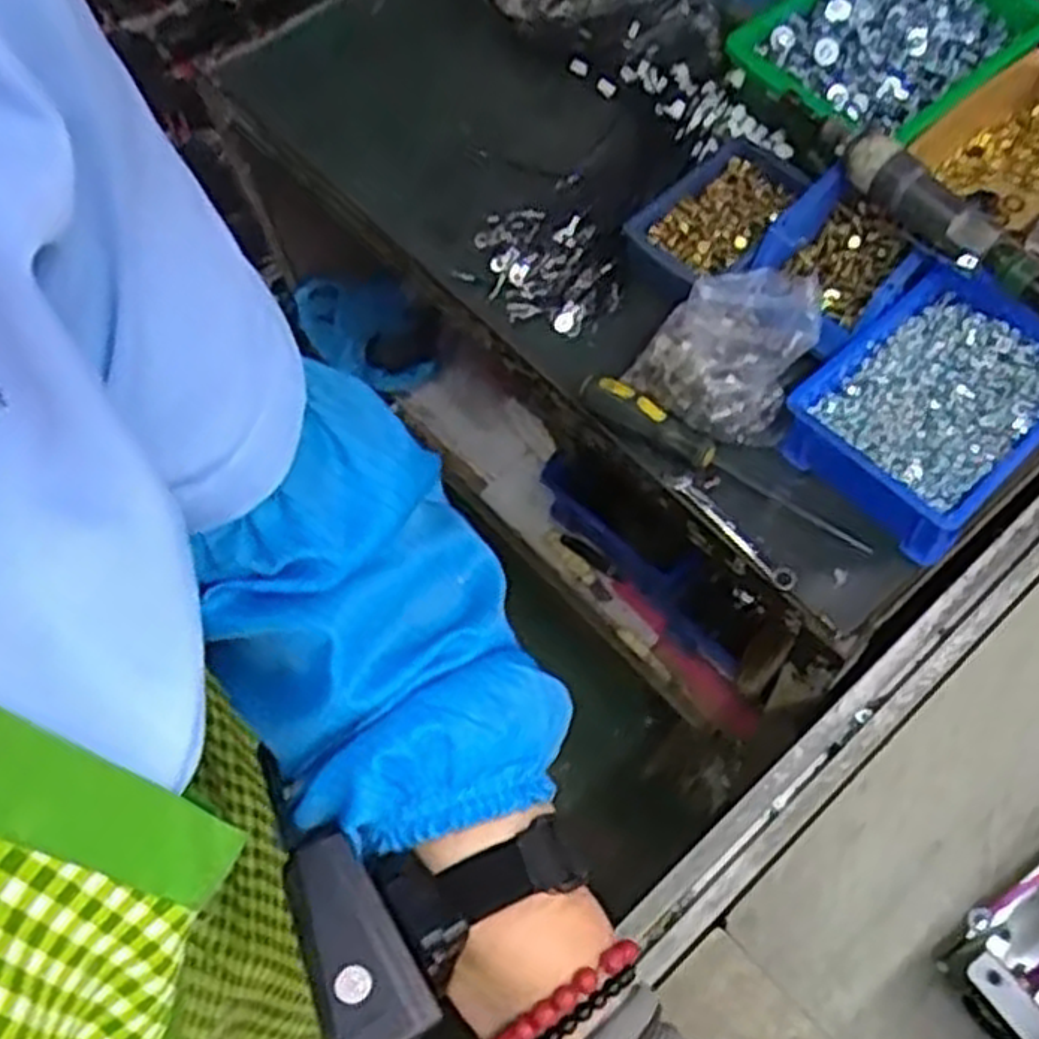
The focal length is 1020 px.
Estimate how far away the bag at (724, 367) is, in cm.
76.3
